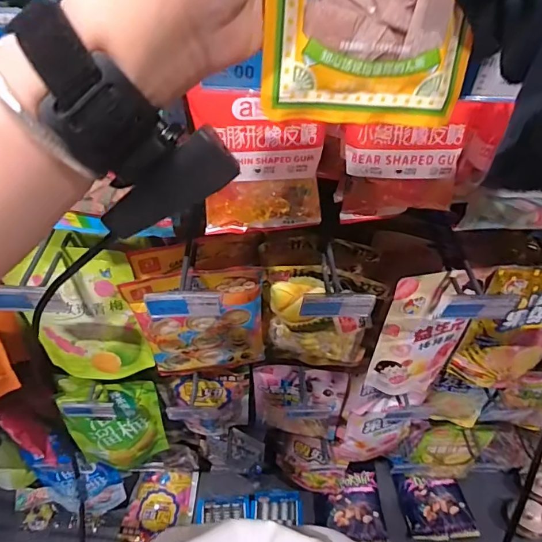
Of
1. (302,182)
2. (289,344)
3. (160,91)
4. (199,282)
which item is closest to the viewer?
(160,91)

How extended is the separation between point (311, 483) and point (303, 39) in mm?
1170

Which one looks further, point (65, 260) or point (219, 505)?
point (219, 505)

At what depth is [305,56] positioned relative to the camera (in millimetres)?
200

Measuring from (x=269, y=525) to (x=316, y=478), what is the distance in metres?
0.893

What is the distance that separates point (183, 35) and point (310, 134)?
0.742 feet

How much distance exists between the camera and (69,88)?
163 millimetres

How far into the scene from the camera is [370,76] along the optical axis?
0.685ft

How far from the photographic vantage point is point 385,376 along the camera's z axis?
678 mm

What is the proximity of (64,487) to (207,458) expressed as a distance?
0.364 metres

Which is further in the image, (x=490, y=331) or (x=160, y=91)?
(x=490, y=331)

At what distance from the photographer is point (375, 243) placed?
640 millimetres

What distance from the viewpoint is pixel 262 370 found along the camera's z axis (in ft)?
2.702

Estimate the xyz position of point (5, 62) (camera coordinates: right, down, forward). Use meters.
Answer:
(-0.097, -0.077, 0.160)

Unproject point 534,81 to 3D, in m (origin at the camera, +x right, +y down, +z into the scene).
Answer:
(0.115, -0.083, 0.190)

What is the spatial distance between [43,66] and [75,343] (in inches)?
22.16

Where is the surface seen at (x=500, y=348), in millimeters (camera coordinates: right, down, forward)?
(349, 118, 661)

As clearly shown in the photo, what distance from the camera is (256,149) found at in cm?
38.9

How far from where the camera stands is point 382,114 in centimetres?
22.1

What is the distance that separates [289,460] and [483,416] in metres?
0.493

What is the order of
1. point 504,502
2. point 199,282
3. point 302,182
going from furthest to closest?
point 504,502
point 199,282
point 302,182

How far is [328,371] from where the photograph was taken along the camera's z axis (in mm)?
799
